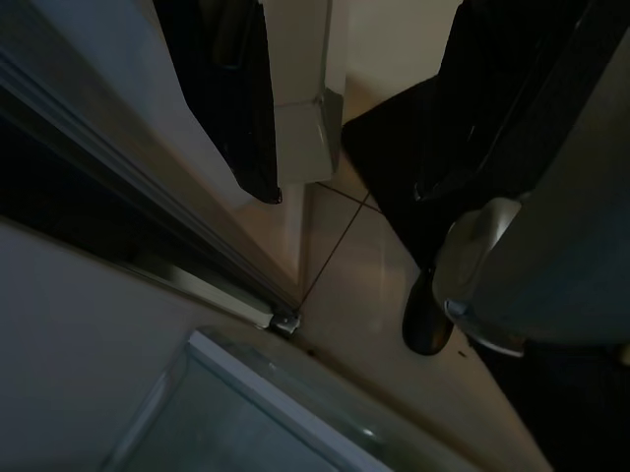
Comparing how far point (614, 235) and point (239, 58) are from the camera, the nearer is point (239, 58).
